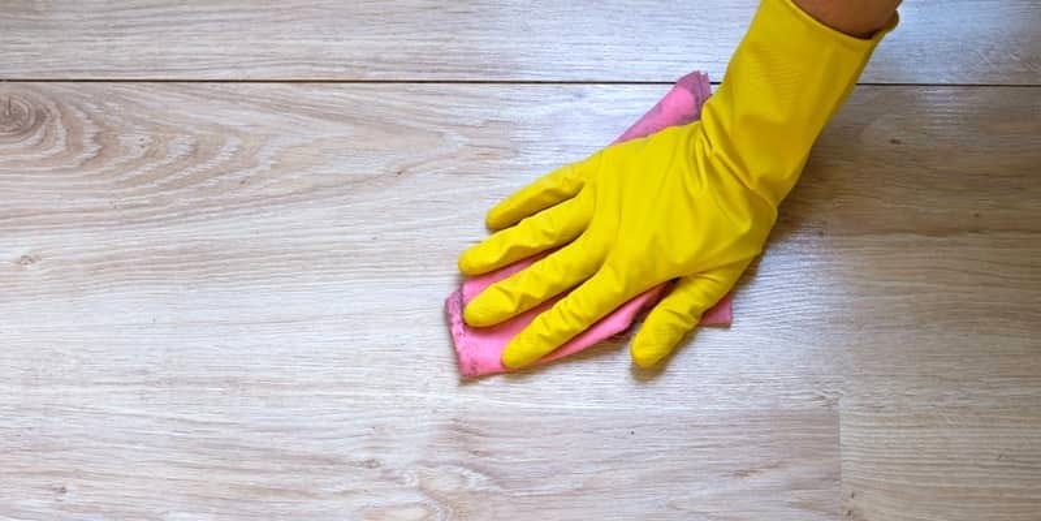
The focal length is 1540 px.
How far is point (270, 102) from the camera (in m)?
0.939
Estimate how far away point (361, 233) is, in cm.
91.8
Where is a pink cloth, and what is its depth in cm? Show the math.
Location: (620, 319)
Opposite edges: (471, 377), (708, 82)
Size in pixels = sqrt((708 - 471)^2 + (377 - 82)^2) = 378 px
Actual size: about 22.0 cm
Distance = focal length * actual size / size in pixels = 1540 * 22.0 / 378 = 89.6 cm
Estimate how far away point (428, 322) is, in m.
0.906
